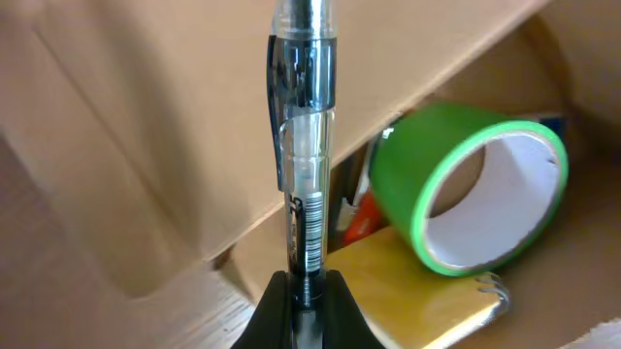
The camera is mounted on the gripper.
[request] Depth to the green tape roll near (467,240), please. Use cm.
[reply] Its depth is about 19.1 cm.
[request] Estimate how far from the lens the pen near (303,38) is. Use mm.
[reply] 59 mm or so.
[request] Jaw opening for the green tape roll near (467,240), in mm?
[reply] It measures about 84 mm.
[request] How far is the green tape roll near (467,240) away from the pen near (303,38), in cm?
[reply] That's roughly 17.6 cm.
